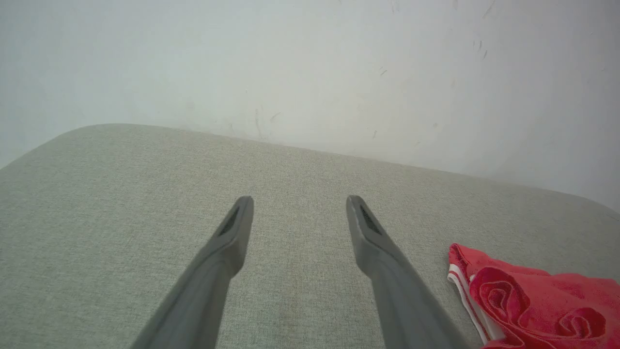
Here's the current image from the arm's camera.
Point (x=157, y=159) sits 0.315 meters from the camera.
Between point (x=521, y=226) and point (x=204, y=270), the one more in the foreground is point (x=204, y=270).
The photo places point (x=511, y=41) at a depth of 0.430 meters.
As far as I can tell, point (x=360, y=304) is 0.187 meters from the camera.
